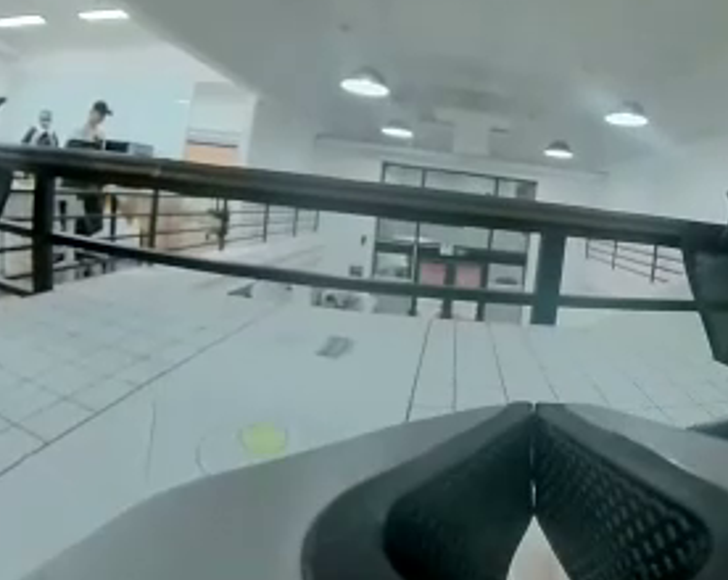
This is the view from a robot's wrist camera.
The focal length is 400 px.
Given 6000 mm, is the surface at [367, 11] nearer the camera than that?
yes
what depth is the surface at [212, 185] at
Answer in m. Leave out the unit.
0.981
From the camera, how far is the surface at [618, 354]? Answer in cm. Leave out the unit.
61.2
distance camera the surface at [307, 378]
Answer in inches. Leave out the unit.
21.7
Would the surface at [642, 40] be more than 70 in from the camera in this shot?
yes
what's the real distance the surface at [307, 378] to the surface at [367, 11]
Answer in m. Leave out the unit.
5.319
